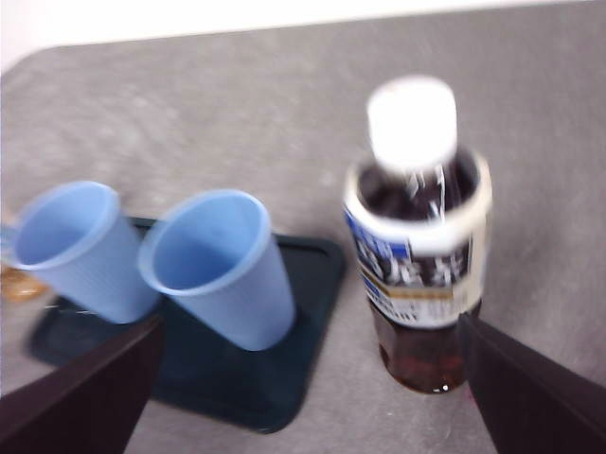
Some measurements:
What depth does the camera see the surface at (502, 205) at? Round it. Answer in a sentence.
The image puts the surface at (502, 205) at a depth of 0.36 meters.
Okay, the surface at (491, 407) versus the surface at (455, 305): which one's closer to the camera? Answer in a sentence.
In the depth comparison of the surface at (491, 407) and the surface at (455, 305), the closer one is the surface at (491, 407).
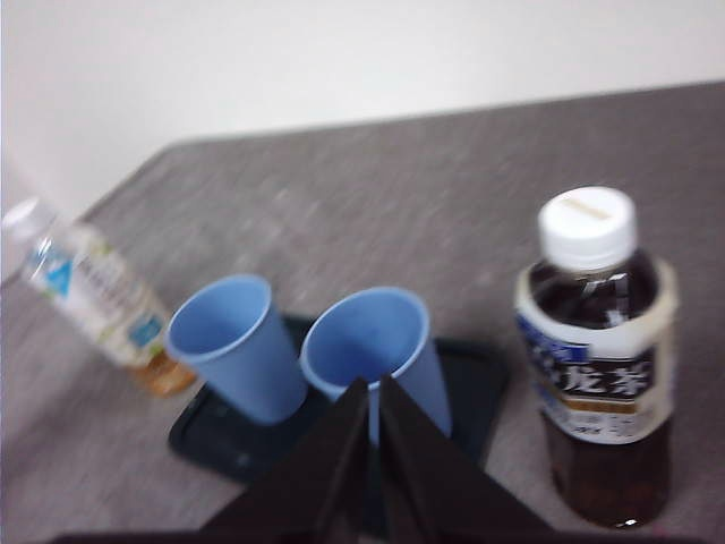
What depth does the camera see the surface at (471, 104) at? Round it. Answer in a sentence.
The image puts the surface at (471, 104) at a depth of 0.72 meters.
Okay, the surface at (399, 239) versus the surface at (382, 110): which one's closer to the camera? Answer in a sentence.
In the depth comparison of the surface at (399, 239) and the surface at (382, 110), the closer one is the surface at (399, 239).
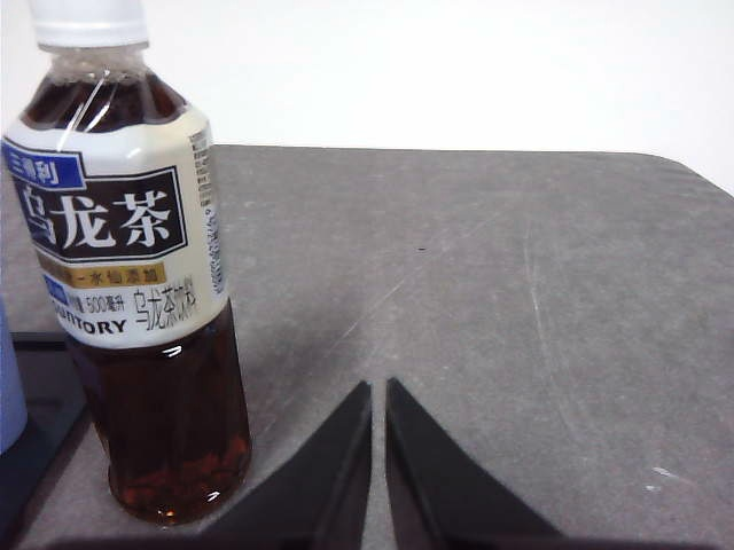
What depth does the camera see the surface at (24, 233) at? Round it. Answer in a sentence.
The image puts the surface at (24, 233) at a depth of 0.45 meters.
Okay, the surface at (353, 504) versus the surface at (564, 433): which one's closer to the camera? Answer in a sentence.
In the depth comparison of the surface at (353, 504) and the surface at (564, 433), the closer one is the surface at (353, 504).
